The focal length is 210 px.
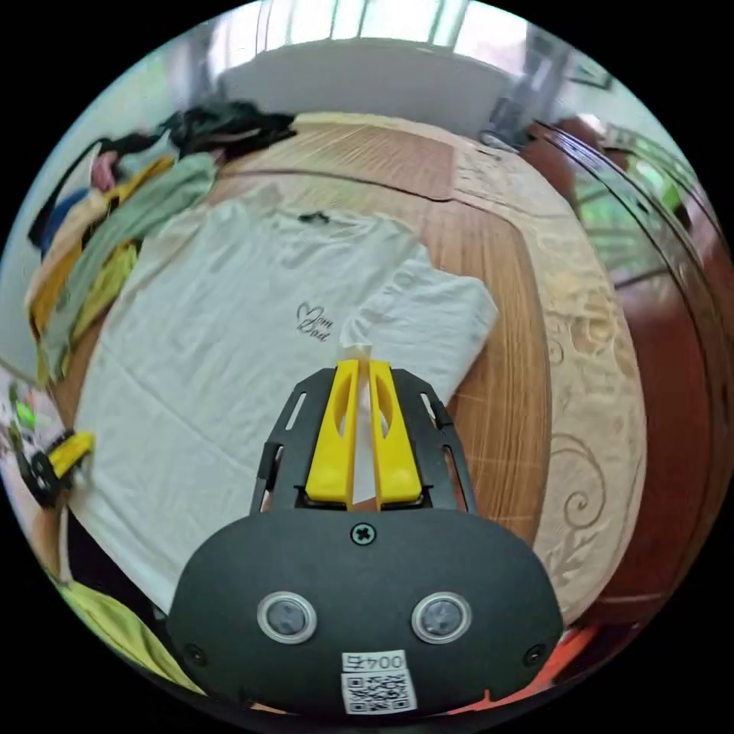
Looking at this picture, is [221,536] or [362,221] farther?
[362,221]

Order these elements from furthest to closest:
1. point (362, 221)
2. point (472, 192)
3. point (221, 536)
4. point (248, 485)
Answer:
point (472, 192)
point (362, 221)
point (248, 485)
point (221, 536)

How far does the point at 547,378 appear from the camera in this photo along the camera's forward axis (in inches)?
9.68

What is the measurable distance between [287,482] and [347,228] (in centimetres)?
35.6

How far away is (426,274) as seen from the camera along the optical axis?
0.263 m

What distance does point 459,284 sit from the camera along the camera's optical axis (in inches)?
9.44

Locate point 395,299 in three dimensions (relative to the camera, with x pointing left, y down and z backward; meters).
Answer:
(-0.037, -0.090, -0.253)

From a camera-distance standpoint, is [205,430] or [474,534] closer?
[474,534]

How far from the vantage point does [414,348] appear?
9.04 inches

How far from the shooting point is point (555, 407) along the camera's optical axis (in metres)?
0.230

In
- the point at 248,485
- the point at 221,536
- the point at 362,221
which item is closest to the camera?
the point at 221,536

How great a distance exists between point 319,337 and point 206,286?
209 millimetres

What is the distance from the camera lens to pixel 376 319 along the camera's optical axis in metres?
0.247

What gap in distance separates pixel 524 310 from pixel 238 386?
1.404 ft

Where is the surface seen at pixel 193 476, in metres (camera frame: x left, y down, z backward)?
(0.204, 0.124, -0.184)

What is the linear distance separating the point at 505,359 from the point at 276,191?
0.487 m

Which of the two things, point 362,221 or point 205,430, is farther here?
point 362,221

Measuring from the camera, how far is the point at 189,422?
0.664 ft

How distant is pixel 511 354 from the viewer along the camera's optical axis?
0.258m

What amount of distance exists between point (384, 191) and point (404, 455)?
0.493 meters

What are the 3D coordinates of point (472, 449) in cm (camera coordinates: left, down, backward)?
(-12.3, 8.9, -21.7)

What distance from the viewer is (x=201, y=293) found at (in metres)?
0.251

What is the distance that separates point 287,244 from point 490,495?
17.40 inches
